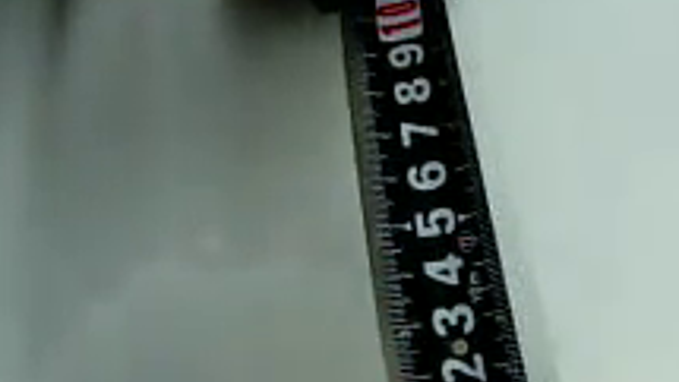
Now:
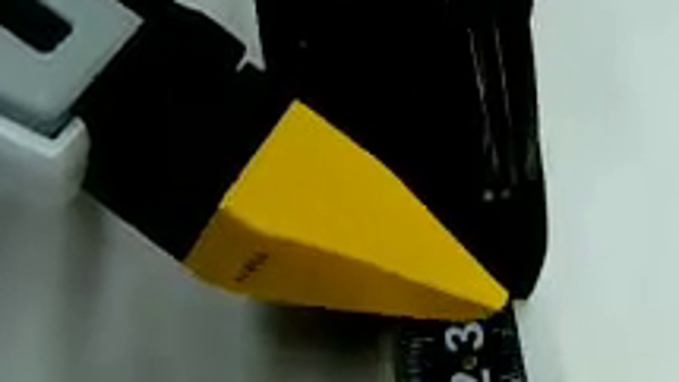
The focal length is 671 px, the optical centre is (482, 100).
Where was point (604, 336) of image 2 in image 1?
[536, 41]
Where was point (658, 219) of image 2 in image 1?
out of view
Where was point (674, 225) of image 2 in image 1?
out of view
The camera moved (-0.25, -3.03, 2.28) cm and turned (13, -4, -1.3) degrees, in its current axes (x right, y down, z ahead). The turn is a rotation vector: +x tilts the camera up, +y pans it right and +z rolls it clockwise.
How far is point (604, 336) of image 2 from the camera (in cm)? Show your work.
Match in image 1: (536, 41)
Lens distortion: too large to triangulate
Depth by eye ~ 14.7 cm
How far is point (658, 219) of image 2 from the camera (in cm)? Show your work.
Match in image 1: out of view, so can't triangulate
Depth by eye ~ 16.4 cm
